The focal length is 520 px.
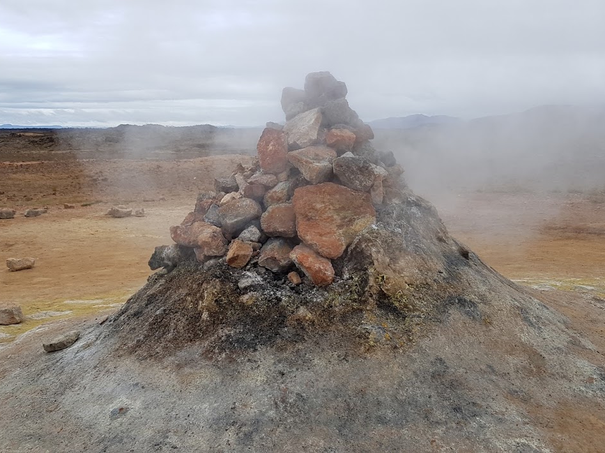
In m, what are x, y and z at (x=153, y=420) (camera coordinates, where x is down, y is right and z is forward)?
(1.28, -0.98, 3.42)

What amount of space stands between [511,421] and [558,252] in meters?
7.88

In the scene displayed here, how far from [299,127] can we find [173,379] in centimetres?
243

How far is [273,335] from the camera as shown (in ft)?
12.5

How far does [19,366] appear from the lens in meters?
4.65

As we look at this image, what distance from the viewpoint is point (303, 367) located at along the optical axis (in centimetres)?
360

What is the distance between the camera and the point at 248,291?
404cm

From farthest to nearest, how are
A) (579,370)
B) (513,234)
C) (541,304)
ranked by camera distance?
(513,234) → (541,304) → (579,370)

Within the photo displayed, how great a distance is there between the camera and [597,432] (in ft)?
10.9

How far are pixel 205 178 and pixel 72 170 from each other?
776cm

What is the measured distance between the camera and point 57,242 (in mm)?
11545

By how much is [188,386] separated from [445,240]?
269 centimetres

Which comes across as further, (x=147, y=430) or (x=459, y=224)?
(x=459, y=224)

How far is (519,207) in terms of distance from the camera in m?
15.8

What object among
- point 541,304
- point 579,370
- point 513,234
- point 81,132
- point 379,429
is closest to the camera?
point 379,429

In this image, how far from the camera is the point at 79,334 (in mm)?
4925

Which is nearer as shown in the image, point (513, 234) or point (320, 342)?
point (320, 342)

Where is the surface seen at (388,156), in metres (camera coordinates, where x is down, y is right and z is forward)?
(-0.70, 0.86, 5.17)

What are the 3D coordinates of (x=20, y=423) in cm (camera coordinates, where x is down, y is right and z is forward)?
(139, -198, 367)

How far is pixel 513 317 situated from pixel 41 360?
412 centimetres

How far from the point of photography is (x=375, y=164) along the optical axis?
483 cm

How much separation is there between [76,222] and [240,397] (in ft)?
38.7

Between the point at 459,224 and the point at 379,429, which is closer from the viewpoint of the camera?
the point at 379,429
